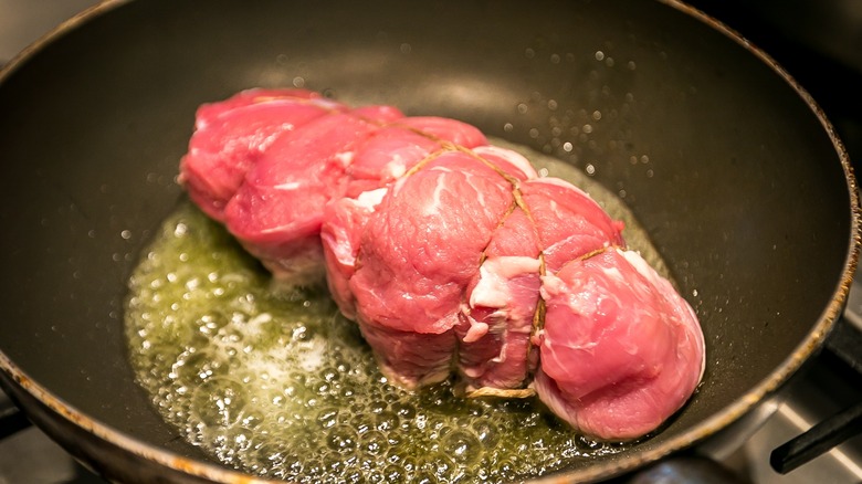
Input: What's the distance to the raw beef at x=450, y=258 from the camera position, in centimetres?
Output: Roughly 33.7 centimetres from the viewpoint.
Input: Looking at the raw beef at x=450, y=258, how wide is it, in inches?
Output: Probably around 3.1 inches.
